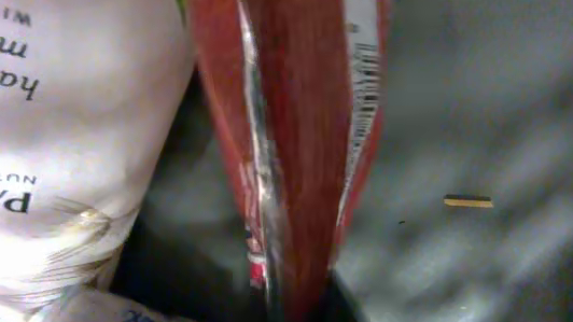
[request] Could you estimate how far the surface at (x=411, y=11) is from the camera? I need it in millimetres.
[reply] Approx. 84 millimetres.
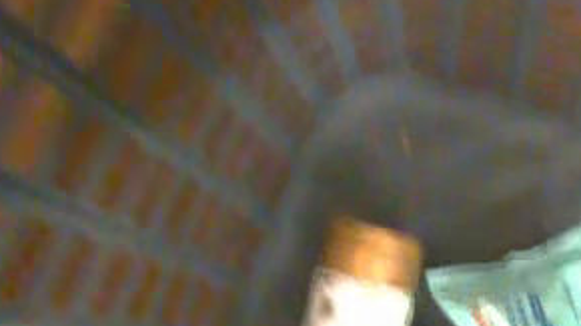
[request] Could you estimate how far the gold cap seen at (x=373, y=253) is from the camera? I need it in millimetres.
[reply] Approx. 307 millimetres.
